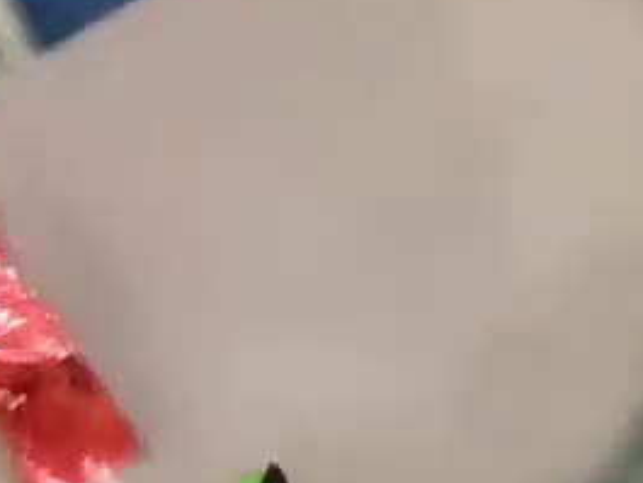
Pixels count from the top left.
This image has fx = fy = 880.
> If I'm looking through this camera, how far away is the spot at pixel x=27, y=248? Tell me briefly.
It's 36.9 cm away.
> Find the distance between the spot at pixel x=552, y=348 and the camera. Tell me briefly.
Maybe 42.2 cm.
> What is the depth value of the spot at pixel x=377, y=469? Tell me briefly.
Roughly 38.5 cm from the viewpoint.
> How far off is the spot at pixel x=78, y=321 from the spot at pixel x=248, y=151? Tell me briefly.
~10.9 cm
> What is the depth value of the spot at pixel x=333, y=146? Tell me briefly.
Around 41.7 cm.
